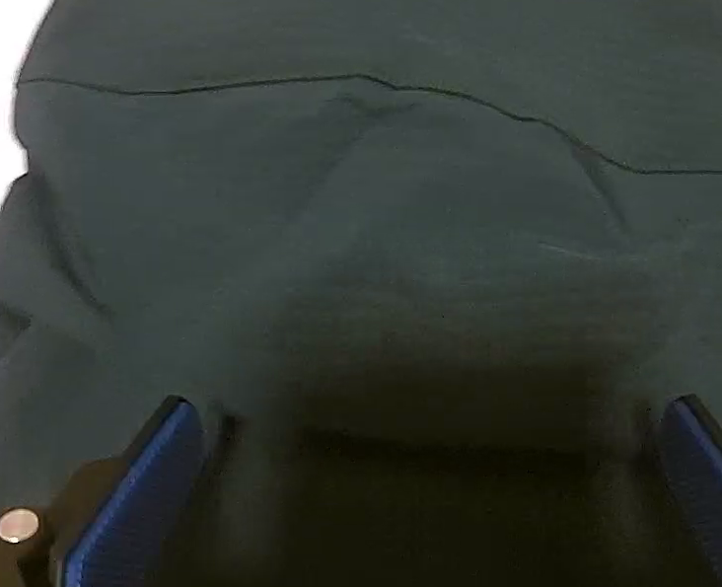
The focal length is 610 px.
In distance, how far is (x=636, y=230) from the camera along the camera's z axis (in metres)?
0.14

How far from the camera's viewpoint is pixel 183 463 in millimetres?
110

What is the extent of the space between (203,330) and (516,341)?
7.2 cm

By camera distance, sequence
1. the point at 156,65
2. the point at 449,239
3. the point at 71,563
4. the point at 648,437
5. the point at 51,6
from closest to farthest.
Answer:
1. the point at 71,563
2. the point at 648,437
3. the point at 449,239
4. the point at 156,65
5. the point at 51,6

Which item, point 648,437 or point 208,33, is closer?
point 648,437

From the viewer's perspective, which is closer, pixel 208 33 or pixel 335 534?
pixel 335 534

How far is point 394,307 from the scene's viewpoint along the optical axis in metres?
0.14

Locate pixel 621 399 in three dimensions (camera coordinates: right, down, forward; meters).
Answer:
(0.057, 0.024, 0.124)

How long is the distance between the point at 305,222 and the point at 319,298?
0.02 meters

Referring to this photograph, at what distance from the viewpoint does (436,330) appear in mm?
133

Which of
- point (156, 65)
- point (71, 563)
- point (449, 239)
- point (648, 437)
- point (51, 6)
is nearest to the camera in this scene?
point (71, 563)

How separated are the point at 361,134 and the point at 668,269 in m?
0.09

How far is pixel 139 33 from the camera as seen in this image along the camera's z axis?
18.1 cm

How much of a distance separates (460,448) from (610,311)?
47 mm

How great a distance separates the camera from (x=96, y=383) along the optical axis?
13.6cm

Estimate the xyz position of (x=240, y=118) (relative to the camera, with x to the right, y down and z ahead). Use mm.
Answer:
(-33, -47, 158)

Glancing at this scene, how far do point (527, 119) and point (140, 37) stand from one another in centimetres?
12.8

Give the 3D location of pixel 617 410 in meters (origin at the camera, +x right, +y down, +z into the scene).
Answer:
(0.056, 0.027, 0.124)

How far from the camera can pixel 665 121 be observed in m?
0.16

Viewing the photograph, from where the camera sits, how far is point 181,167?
15.5 cm

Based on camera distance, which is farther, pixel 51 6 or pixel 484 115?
pixel 51 6

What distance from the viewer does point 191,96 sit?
0.16 meters

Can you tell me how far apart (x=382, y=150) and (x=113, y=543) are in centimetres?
11.2
